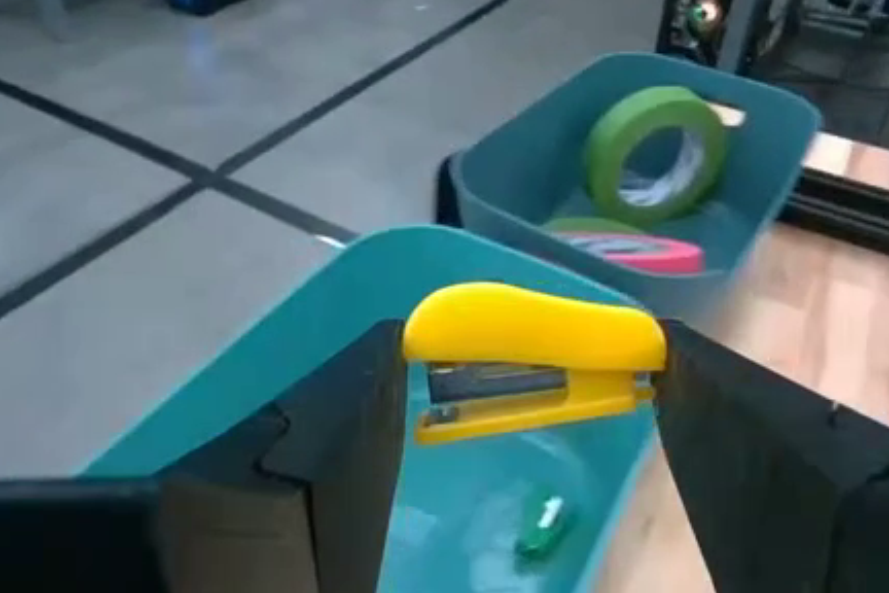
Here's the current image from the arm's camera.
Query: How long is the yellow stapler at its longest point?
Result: Approx. 1.4 inches
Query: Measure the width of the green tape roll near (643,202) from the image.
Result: Approx. 4.7 inches
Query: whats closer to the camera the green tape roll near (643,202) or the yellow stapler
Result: The yellow stapler
